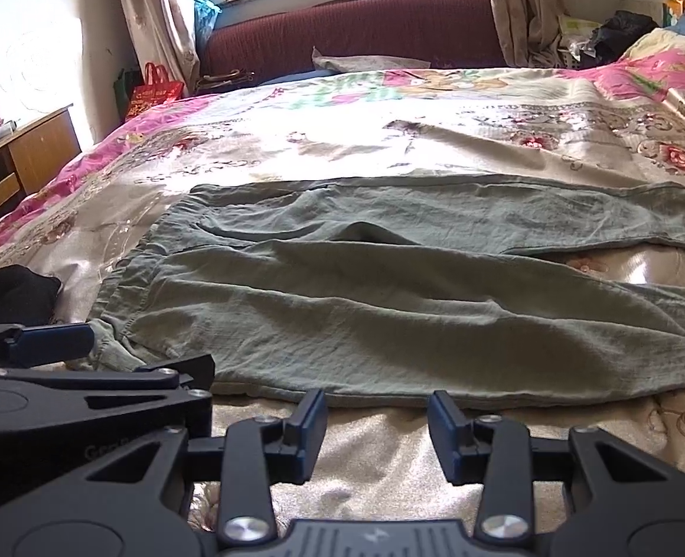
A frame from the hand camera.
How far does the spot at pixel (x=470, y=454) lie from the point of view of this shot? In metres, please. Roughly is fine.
Maybe 0.09 m.
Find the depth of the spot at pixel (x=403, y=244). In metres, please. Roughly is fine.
Around 0.39 m.
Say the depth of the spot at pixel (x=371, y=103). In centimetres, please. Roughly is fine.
That's 90 cm.
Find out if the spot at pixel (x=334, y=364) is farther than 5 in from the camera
yes
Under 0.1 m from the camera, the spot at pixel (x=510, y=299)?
no
